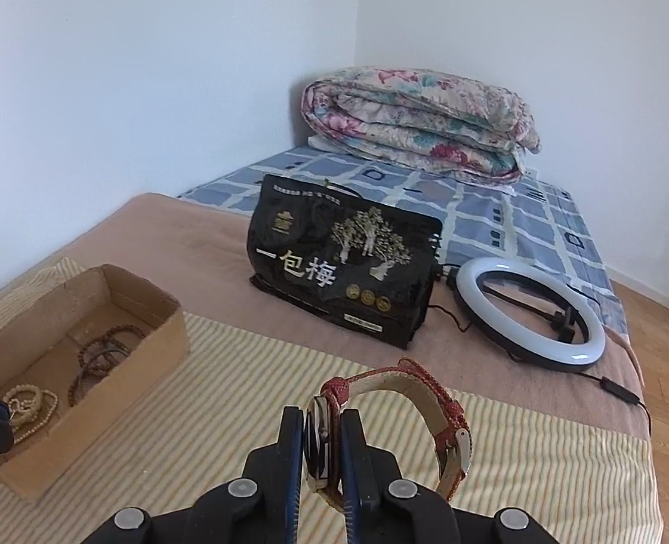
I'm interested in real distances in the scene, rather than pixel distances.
The straight-line distance between point (x=484, y=436) and point (x=193, y=124) is 34 in.
The distance from the camera to point (x=193, y=124) is 31 in.
For point (x=43, y=439) versus point (x=187, y=428), closer to the camera is point (x=43, y=439).
The distance from the camera to point (x=145, y=287) is 15 in.
The camera sees point (x=182, y=397) at a depth of 13 in.
Seen from the camera, of point (x=279, y=46) and point (x=484, y=436) the further one is point (x=279, y=46).
